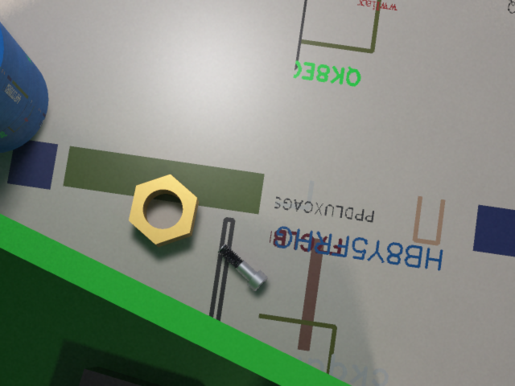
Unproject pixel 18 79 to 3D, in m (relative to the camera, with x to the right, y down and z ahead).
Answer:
(-0.134, -0.064, 0.610)

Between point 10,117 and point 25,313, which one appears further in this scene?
point 25,313

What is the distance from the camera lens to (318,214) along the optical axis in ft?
2.25

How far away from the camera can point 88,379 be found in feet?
2.02

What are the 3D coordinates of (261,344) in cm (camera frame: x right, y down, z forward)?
(0.2, 6.4, 45.8)

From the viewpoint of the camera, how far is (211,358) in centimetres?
67.2

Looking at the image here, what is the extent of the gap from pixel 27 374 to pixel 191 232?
0.439ft

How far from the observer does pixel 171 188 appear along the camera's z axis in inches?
26.35

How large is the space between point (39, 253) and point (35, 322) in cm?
22.3

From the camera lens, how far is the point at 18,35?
70.4 cm

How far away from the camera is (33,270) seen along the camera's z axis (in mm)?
680

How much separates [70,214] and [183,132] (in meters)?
0.09

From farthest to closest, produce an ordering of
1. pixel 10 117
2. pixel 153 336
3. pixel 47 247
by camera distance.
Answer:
pixel 153 336
pixel 10 117
pixel 47 247

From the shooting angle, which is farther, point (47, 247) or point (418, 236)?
point (418, 236)

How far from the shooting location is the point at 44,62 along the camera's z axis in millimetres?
701

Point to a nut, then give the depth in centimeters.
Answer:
(154, 190), 66.9 centimeters

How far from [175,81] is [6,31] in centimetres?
13.5

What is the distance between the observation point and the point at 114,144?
0.69 m
